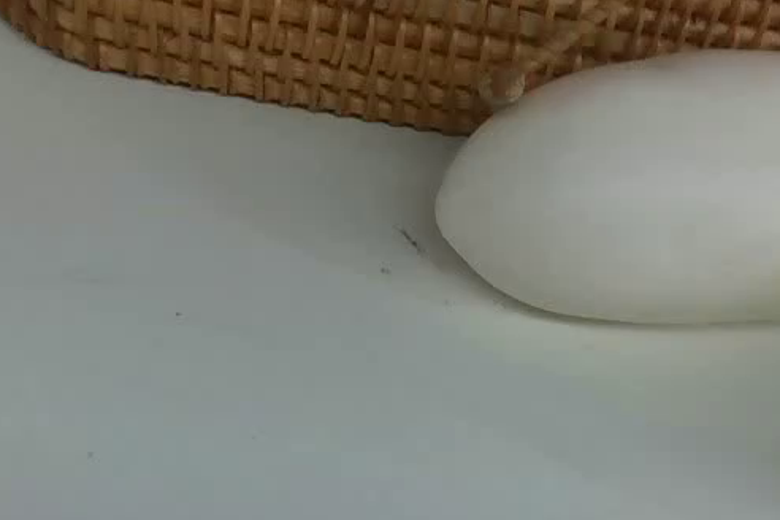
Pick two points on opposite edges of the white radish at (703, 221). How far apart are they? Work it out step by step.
Real size ~ 5.7 cm
Opposite edges: (703, 51), (703, 322)
Size in the image = 322 - 51 = 271 px
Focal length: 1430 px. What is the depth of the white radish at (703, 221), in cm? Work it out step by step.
Depth = focal length * real size / size in the image = 1430 * 5.7 / 271 = 30.1 cm
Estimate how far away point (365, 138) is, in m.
0.34
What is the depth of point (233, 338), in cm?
27.9
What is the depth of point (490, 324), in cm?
30.8
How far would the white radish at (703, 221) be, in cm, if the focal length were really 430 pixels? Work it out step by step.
Depth = focal length * real size / size in the image = 430 * 5.7 / 271 = 9.0 cm
